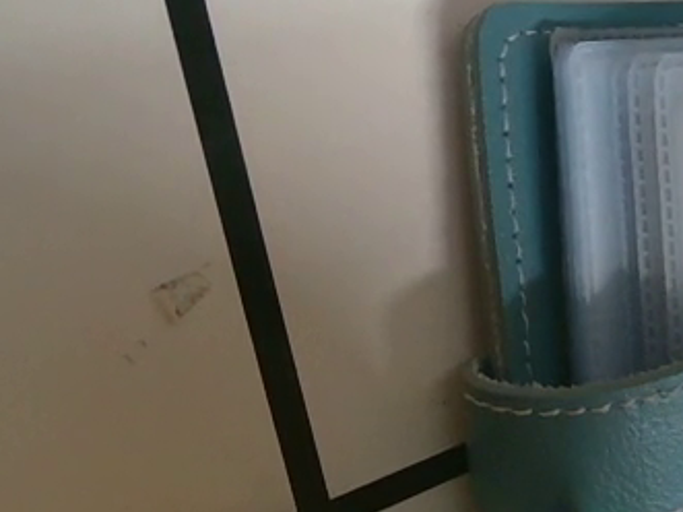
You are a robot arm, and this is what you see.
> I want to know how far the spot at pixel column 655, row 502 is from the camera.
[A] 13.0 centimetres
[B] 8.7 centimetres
B
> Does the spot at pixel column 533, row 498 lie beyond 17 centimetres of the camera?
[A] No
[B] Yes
A
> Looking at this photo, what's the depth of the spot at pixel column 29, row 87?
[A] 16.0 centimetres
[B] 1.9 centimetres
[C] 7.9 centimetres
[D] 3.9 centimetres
C
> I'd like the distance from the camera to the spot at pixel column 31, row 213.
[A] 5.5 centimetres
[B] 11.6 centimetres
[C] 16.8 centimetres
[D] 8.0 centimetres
D
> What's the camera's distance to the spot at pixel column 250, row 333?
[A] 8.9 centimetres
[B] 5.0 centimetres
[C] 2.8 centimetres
A
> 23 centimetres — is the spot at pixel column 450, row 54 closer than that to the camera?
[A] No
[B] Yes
B
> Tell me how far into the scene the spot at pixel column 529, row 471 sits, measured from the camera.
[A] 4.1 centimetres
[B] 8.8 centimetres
B
